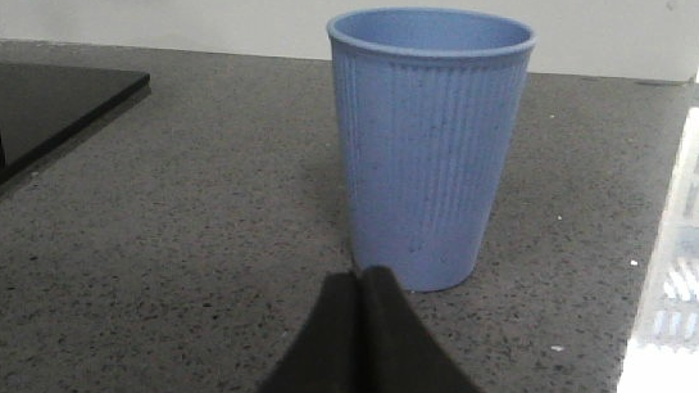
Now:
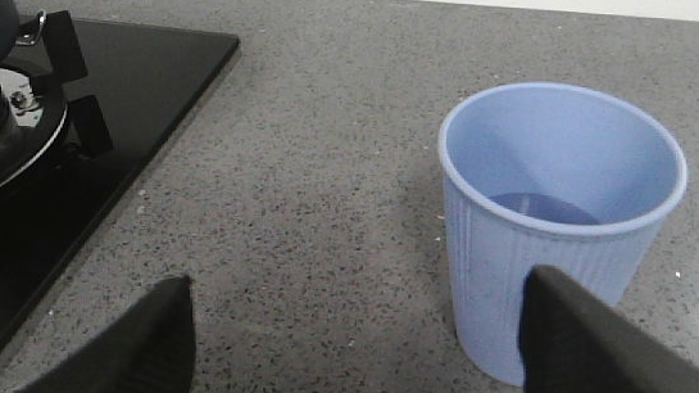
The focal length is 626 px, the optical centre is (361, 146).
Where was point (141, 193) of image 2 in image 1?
[34, 174]
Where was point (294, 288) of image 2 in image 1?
[190, 234]
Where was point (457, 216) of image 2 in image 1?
[344, 82]
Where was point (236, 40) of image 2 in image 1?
[146, 75]
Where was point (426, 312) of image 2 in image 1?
[324, 247]
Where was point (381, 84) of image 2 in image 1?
[287, 107]
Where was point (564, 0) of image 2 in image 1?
hidden
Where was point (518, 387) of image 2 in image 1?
[414, 293]
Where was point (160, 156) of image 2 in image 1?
[58, 151]
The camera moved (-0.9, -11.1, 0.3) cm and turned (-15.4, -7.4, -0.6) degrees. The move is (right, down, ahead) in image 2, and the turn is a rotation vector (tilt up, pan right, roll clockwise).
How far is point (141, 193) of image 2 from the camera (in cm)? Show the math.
Match in image 1: (34, 174)
Lens distortion: small
With the camera's turn undone = (34, 174) rotated by (15.4, 7.4, 0.6) degrees = (125, 3)
Disparity in y = 3 - 193 = -190 px
Pixels from centre = 3 - 146 = -143 px
Depth = (focal length · move down - pixels from centre · move ahead) / disparity = (626 · (-11.1) - (-143) · 0.3) / (-190) = (-6948.6 - (-42.9)) / (-190) = -6905.7 / (-190) = 36.3 cm
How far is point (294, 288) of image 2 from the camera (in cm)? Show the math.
Match in image 1: (190, 234)
Lens distortion: small
With the camera's turn undone = (190, 234) rotated by (15.4, 7.4, 0.6) degrees = (275, 63)
Disparity in y = 63 - 288 = -225 px
Pixels from centre = 63 - 146 = -83 px
Depth = (focal length · move down - pixels from centre · move ahead) / disparity = (626 · (-11.1) - (-83) · 0.3) / (-225) = (-6948.6 - (-24.9)) / (-225) = -6923.7 / (-225) = 30.8 cm
